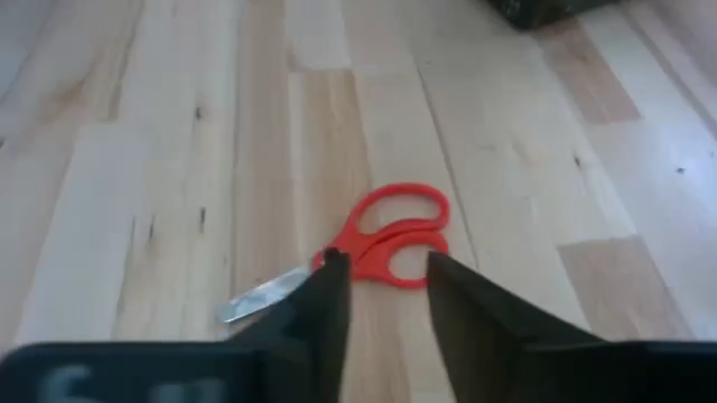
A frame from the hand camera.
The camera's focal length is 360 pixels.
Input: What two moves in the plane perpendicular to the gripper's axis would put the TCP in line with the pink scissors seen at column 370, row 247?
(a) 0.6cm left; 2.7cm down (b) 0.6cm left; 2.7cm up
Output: (a) 0.6cm left; 2.7cm down
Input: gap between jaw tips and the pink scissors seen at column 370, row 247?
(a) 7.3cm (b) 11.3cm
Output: (a) 7.3cm
